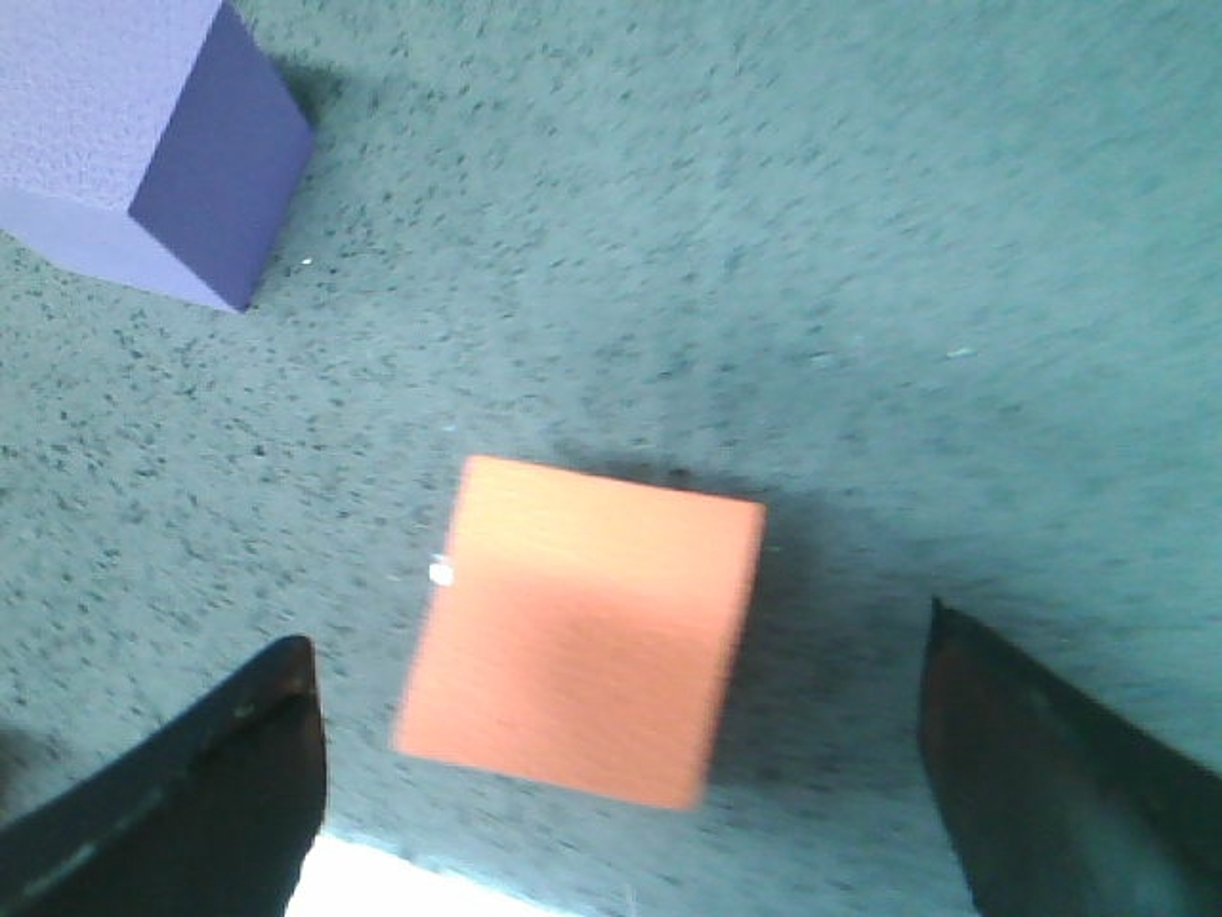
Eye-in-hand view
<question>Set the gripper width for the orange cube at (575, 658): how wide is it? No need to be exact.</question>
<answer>6 centimeters.</answer>
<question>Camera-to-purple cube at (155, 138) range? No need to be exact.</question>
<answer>21 centimeters.</answer>
